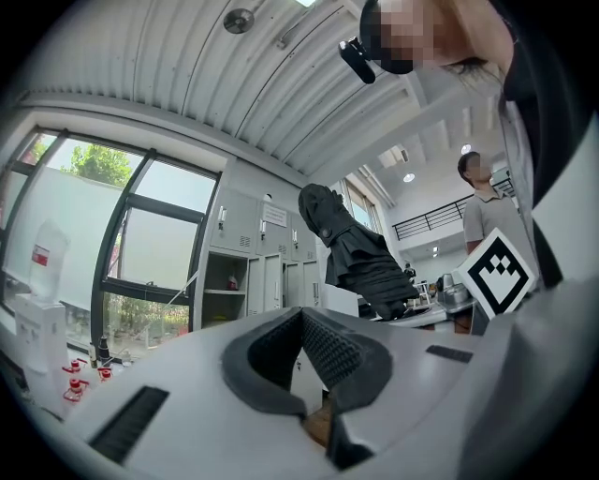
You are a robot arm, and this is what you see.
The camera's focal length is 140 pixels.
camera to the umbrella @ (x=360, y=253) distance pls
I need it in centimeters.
17.0

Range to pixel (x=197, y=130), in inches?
43.5

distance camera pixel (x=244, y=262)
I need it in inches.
37.4

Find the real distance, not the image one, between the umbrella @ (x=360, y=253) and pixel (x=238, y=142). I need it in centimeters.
194.9

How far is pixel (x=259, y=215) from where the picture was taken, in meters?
0.998

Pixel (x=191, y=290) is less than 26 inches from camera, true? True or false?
False.

